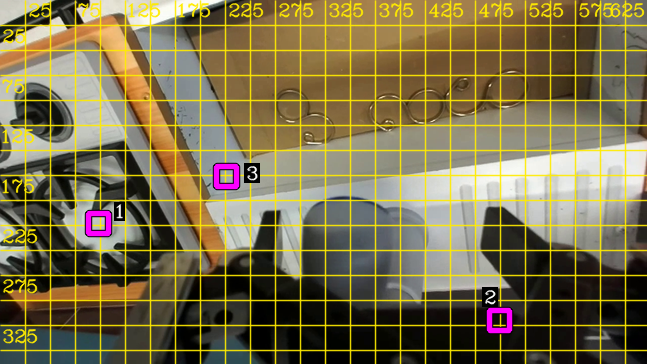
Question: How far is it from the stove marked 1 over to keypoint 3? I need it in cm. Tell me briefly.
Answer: Roughly 12.5 cm in a straight line.

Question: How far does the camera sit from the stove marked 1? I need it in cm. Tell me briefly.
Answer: 35.1 cm from the camera.

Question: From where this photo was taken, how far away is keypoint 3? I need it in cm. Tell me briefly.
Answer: 38.8 cm.

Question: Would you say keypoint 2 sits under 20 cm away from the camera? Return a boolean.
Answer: True

